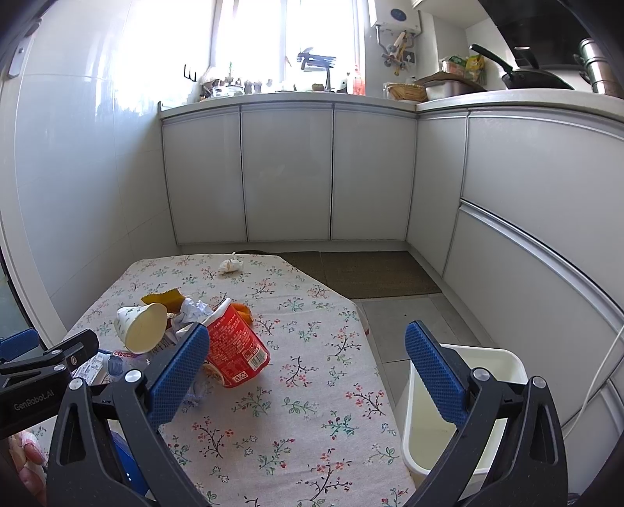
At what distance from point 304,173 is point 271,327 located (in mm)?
794

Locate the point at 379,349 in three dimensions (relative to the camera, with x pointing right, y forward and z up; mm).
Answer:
(214, 665, -273)

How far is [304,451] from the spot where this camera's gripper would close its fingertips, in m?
0.19

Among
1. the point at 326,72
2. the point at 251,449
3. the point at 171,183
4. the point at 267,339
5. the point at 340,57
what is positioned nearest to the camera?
the point at 251,449

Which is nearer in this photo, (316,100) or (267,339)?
(267,339)

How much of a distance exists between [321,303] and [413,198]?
865mm

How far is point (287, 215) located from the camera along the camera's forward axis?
43.53 inches

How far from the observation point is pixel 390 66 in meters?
1.19

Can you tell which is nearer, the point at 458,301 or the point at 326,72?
the point at 458,301

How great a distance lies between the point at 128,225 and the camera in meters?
0.73

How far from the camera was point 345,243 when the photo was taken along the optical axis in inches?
47.21

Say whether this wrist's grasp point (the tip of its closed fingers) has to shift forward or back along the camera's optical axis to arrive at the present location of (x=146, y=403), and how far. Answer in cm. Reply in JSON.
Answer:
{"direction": "back", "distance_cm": 7.5}

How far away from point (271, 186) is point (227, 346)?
91.0cm

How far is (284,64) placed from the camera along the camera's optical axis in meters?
1.26

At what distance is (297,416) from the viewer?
0.25 metres

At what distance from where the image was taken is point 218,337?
8.86 inches

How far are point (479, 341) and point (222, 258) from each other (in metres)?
0.85

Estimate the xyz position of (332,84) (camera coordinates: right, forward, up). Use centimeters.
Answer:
(15.1, 117.5, 105.3)

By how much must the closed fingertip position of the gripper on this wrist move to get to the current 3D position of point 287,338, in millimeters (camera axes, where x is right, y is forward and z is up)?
(-34, 243, -93)

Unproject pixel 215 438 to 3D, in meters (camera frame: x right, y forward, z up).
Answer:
(-0.108, 0.207, -0.212)

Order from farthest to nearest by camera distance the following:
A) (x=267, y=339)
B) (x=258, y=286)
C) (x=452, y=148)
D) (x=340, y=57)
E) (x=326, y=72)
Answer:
1. (x=340, y=57)
2. (x=326, y=72)
3. (x=452, y=148)
4. (x=258, y=286)
5. (x=267, y=339)

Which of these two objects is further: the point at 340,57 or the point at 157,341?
the point at 340,57

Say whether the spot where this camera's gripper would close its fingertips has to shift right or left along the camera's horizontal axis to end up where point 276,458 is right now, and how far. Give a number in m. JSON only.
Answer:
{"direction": "left", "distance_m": 0.035}

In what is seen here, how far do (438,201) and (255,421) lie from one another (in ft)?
3.11

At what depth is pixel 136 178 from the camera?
2.461 feet

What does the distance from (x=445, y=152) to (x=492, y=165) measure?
272 mm

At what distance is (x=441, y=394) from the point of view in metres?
0.07
